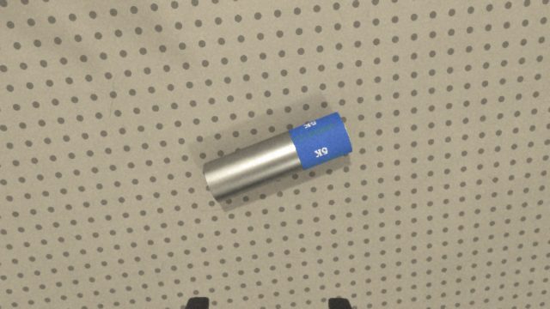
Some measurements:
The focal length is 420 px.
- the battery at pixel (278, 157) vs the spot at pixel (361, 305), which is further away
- the spot at pixel (361, 305)
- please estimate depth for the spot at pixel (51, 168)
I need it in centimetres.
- 21.2 centimetres
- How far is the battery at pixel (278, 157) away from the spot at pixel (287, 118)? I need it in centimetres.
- 2.5 centimetres
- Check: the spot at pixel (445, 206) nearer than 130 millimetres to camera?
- no
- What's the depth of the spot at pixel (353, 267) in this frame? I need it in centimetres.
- 24.6 centimetres
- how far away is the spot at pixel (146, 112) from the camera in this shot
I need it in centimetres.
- 20.6 centimetres
